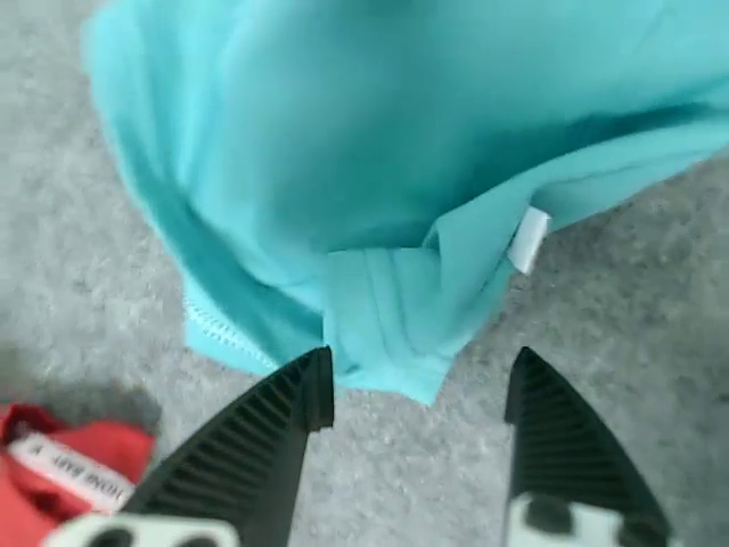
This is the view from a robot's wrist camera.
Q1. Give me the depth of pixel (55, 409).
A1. 20.6 centimeters

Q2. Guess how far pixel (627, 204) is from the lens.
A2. 15.7 centimeters

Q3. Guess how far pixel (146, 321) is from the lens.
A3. 19.3 centimeters

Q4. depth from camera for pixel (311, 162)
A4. 15.5 centimeters

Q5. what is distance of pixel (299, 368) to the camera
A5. 12.2 centimeters

